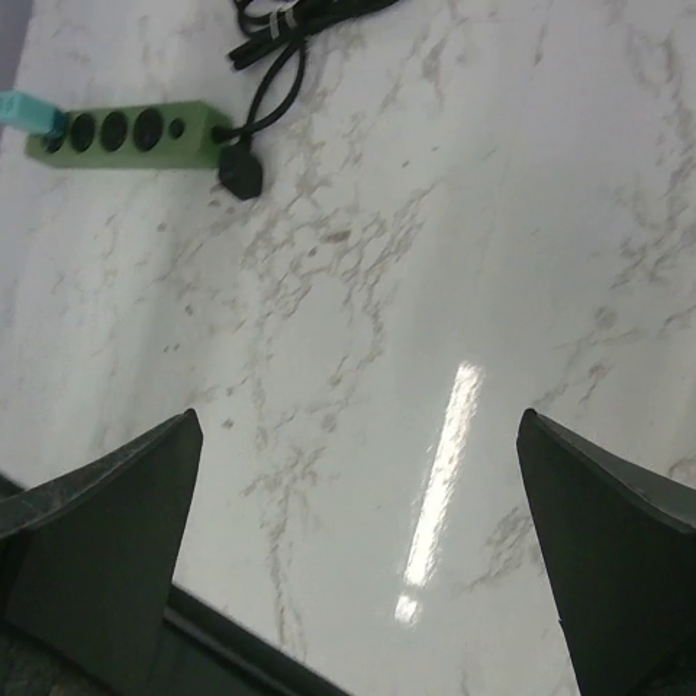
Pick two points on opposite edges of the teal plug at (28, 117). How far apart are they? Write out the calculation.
Real size ≈ 3.2 cm
Edges: (23, 131), (36, 97)
Size in pixels = √((36 - 23)² + (131 - 97)²) = 36 px
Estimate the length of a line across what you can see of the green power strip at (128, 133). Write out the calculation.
Real size ≈ 5.0 cm
Edges: (128, 108), (128, 167)
Size in pixels = 167 - 108 = 59 px
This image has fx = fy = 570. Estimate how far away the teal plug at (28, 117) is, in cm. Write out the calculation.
Distance = focal length · real size / size in pixels = 570 · 3.2 / 36 = 50.7 cm
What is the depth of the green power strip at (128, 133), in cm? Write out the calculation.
Distance = focal length · real size / size in pixels = 570 · 5.0 / 59 = 48.3 cm
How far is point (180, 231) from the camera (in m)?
0.489
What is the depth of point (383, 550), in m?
0.375
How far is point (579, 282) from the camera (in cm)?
33.2
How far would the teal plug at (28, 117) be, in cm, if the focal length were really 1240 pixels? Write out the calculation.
Distance = focal length · real size / size in pixels = 1240 · 3.2 / 36 = 110.2 cm
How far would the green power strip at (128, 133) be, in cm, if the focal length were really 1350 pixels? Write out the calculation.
Distance = focal length · real size / size in pixels = 1350 · 5.0 / 59 = 114.4 cm
